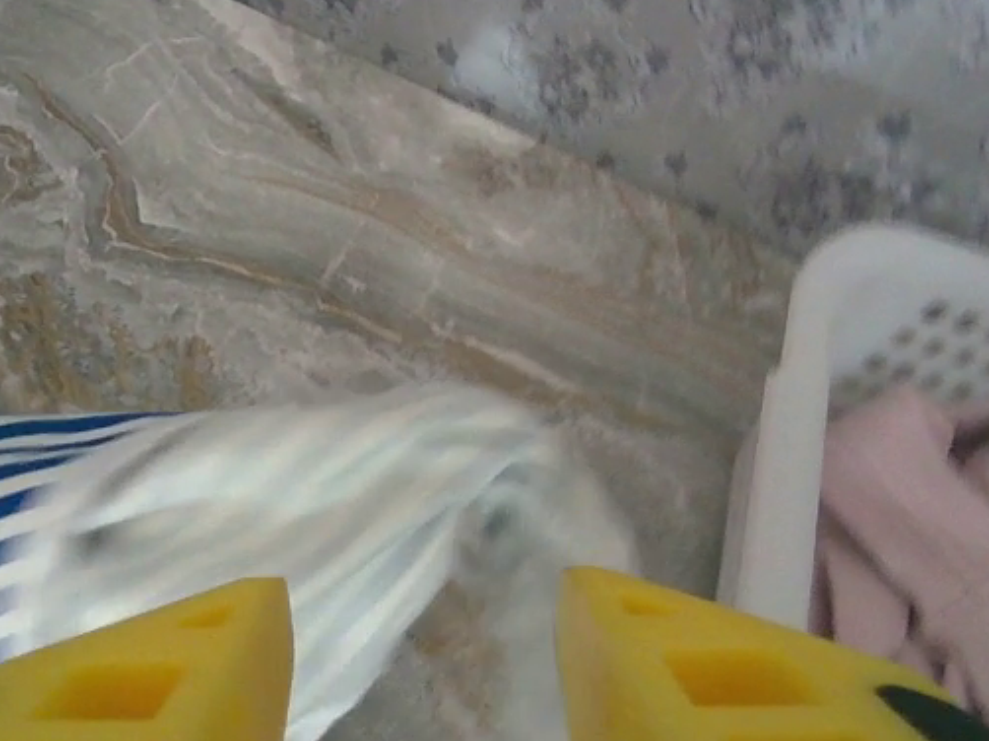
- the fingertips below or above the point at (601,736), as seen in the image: above
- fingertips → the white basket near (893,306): 21 cm
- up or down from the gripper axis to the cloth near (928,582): down
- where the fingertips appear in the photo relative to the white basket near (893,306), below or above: below
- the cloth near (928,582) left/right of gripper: right
